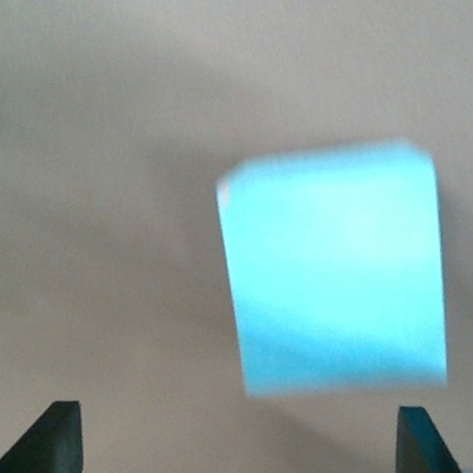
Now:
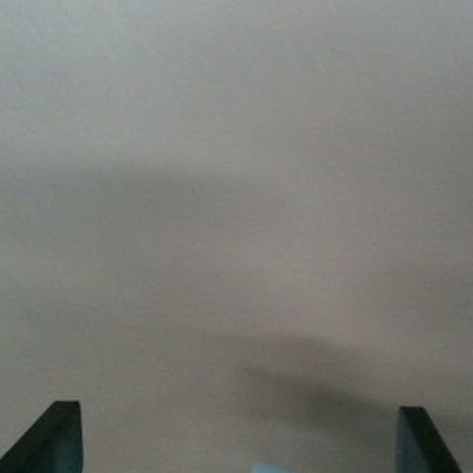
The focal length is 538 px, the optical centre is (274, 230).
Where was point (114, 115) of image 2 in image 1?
[163, 137]
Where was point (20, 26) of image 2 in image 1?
[90, 15]
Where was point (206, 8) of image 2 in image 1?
[292, 64]
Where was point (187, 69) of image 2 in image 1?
[253, 118]
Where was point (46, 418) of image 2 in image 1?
on the gripper
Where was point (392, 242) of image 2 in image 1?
hidden
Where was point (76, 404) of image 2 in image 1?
on the gripper
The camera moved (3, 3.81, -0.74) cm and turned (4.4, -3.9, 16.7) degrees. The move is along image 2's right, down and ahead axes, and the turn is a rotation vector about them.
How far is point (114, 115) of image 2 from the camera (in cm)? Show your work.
In image 1: (163, 137)
Lens distortion: small
With the camera's turn undone = (163, 137) rotated by (-4.4, 3.9, -16.7) degrees = (185, 209)
Parallax in y = 209 - 115 = 94 px
Pixels from centre = 209 - 230 = -21 px
Depth = (focal length * move down - pixels from centre * move ahead) / parallax = (538 * 3.81 - (-21) * (-0.74)) / 94 = (2049.78 - 15.54) / 94 = 2034.24 / 94 = 21.6 cm
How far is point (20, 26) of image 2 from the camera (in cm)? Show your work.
In image 1: (90, 15)
Lens distortion: small
With the camera's turn undone = (90, 15) rotated by (-4.4, 3.9, -16.7) degrees = (88, 119)
Parallax in y = 119 - 26 = 93 px
Pixels from centre = 119 - 230 = -111 px
Depth = (focal length * move down - pixels from centre * move ahead) / parallax = (538 * 3.81 - (-111) * (-0.74)) / 93 = (2049.78 - 82.14) / 93 = 1967.64 / 93 = 21.2 cm
